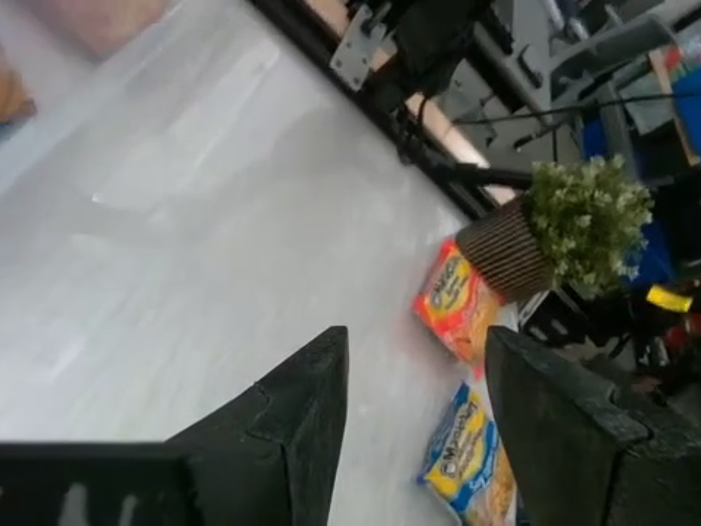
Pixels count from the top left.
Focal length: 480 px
Prompt: Q: in the gripper frame, how should the end effector translate to align with the packet at (468, 475)? Tell me briefly.
Response: 78 millimeters right and 290 millimeters down, roughly.

Prompt: Please estimate how far the packet at (468, 475) lies ahead of the gripper tips along its pointing axis. Tell me briefly.
Response: The packet at (468, 475): 265 millimeters.

